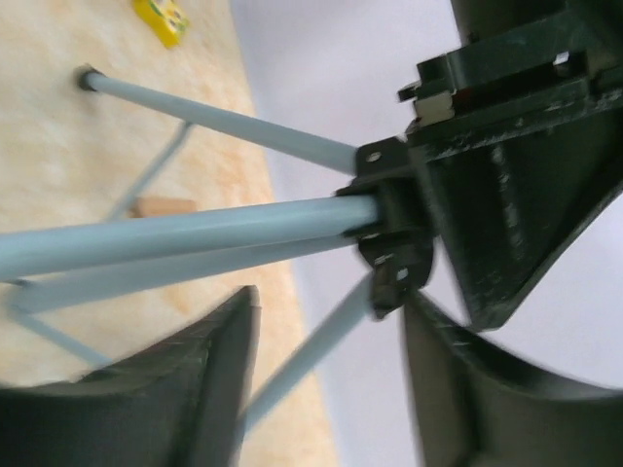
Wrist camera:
The camera sees the surface at (79, 222) at a depth of 0.339 metres.
The camera sees the surface at (247, 68) at a depth of 0.654 metres.
The camera sees the surface at (254, 157) at a depth of 0.610 metres.
